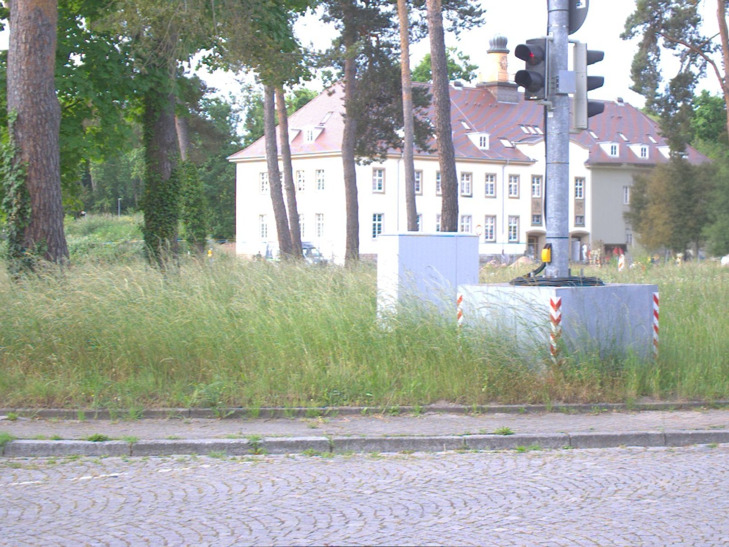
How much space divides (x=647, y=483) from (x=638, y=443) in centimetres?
229

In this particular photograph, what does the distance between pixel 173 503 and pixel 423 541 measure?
6.55 ft

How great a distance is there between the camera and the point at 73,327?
14.4m

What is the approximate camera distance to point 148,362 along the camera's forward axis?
14.2 metres

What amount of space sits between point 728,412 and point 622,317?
1.32 meters

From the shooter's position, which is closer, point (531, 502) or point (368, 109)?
point (531, 502)

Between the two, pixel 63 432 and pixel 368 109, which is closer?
pixel 63 432

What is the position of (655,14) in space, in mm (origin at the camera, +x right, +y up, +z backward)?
(14458, 12763, -77523)

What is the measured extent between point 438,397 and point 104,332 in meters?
3.13

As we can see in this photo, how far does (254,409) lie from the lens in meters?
13.8

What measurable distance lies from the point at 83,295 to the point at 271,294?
255 cm

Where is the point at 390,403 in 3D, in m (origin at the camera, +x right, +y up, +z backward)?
(0.23, -1.15, -13.91)

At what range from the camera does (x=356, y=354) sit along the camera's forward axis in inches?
569

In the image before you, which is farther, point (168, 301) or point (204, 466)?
point (168, 301)

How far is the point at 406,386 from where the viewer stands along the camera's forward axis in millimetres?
14261

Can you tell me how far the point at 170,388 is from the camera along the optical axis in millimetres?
13903

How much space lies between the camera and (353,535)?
845 cm

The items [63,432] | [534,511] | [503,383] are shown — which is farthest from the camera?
[503,383]

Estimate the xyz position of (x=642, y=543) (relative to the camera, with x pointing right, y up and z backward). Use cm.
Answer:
(146, -141, -824)

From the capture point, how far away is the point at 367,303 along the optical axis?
15013 mm

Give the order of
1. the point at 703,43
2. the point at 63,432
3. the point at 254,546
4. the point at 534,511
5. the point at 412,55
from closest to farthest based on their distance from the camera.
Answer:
1. the point at 254,546
2. the point at 534,511
3. the point at 63,432
4. the point at 412,55
5. the point at 703,43

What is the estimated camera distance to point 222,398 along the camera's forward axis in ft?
44.7

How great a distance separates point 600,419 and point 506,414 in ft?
2.76
